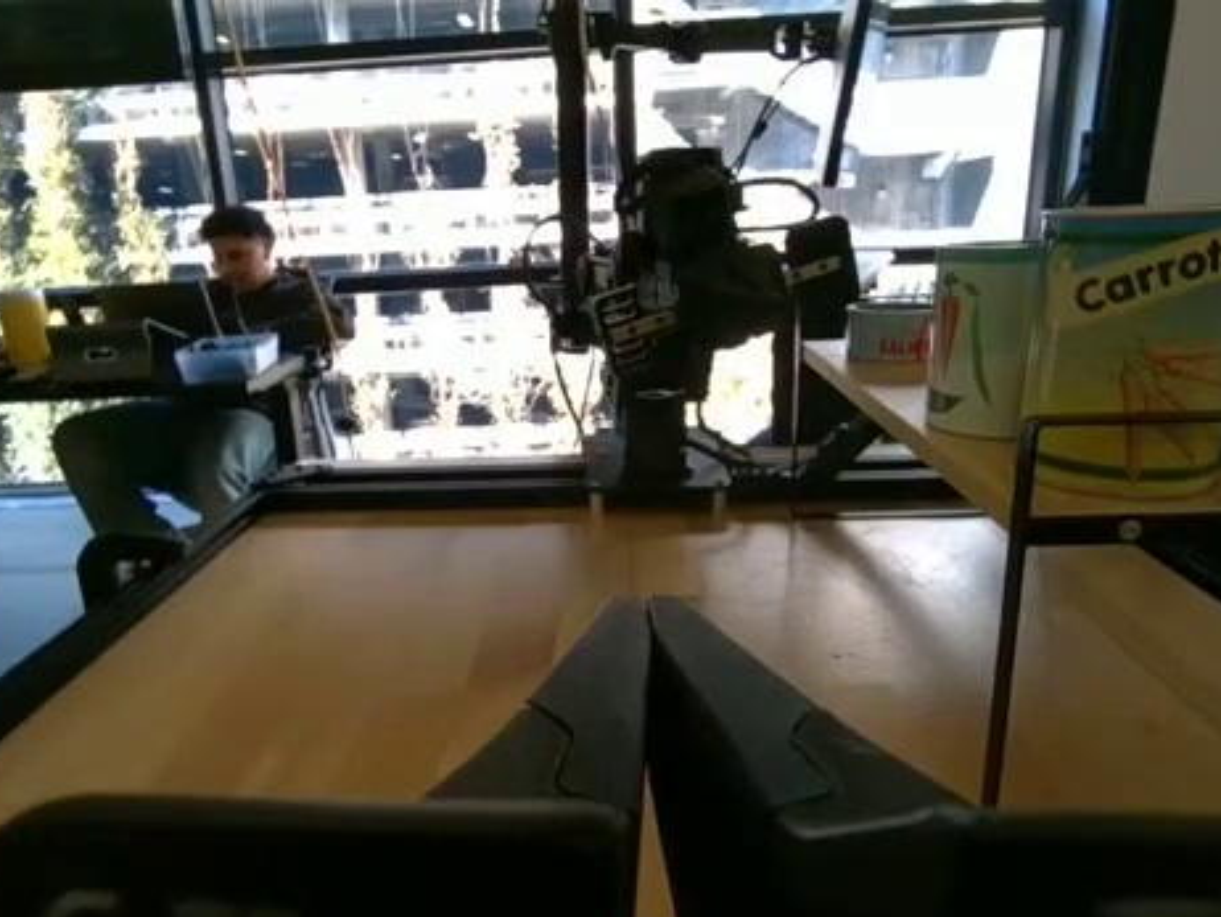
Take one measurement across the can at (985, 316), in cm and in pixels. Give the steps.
True size ~ 8.2 cm
Edges: (977, 434), (991, 244)
Size in the image = sqrt((991 - 977)**2 + (434 - 244)**2) = 191 px
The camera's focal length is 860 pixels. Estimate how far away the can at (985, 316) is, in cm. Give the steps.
Depth = focal length * true size / size in the image = 860 * 8.2 / 191 = 36.9 cm
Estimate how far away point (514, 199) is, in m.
3.240
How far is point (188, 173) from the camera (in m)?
3.305
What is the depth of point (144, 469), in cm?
252.0
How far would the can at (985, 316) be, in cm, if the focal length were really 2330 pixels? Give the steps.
Depth = focal length * true size / size in the image = 2330 * 8.2 / 191 = 100.0 cm
